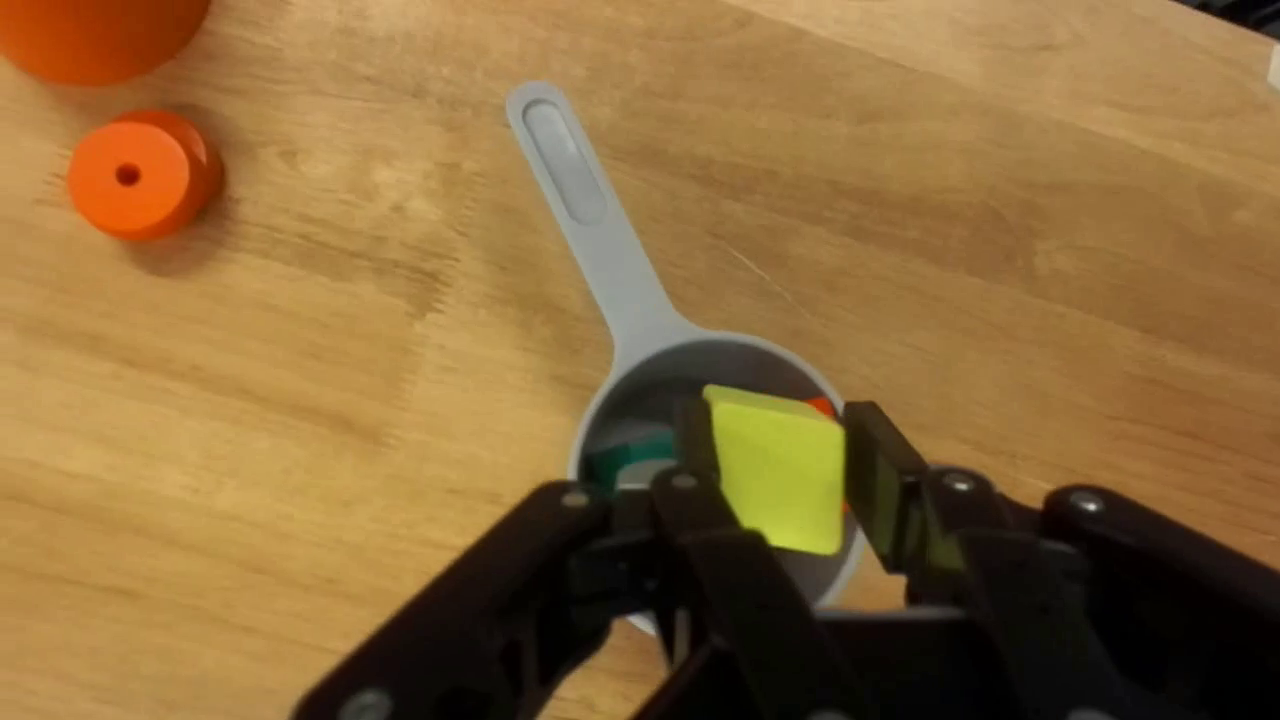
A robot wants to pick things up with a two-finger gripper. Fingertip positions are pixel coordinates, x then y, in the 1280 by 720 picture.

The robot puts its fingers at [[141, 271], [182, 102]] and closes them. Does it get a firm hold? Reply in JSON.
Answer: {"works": true}

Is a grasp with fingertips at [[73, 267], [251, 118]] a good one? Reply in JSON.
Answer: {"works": true}

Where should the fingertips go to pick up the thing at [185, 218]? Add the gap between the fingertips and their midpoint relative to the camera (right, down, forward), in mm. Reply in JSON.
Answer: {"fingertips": [[90, 263], [231, 116]], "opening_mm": 65, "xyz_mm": [-158, -58, 242]}

